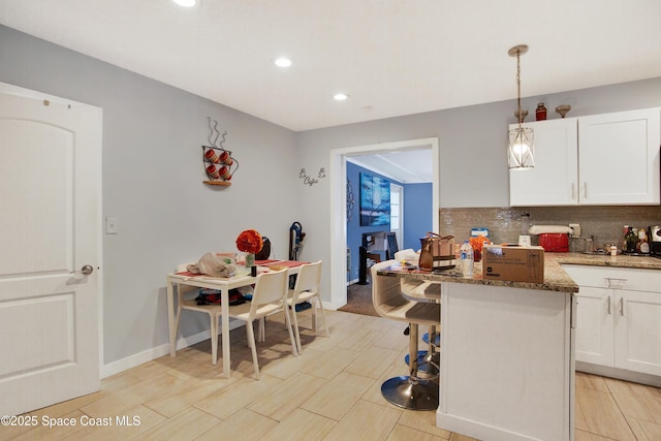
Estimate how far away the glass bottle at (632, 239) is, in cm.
296.1
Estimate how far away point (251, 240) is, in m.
3.066
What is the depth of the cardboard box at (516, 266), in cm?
173.7
